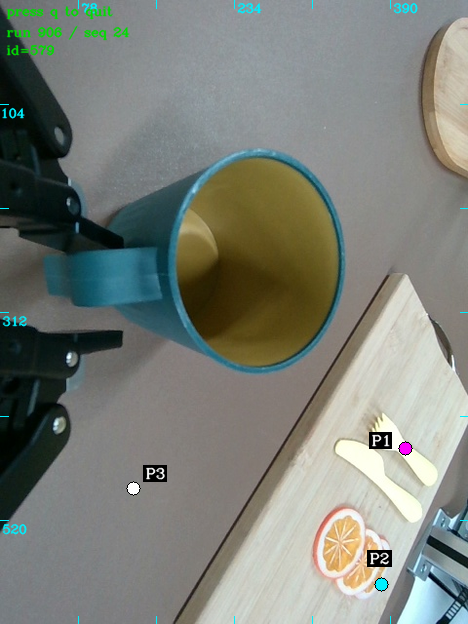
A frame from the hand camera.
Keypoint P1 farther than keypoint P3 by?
The additional distance from the camera to keypoint P1, beyond keypoint P3, is 5 inches.
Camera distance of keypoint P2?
The estimated depth of keypoint P2 from the camera is 15 inches.
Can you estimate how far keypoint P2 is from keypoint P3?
The straight-line distance between keypoint P3 and keypoint P2 is 12 inches.
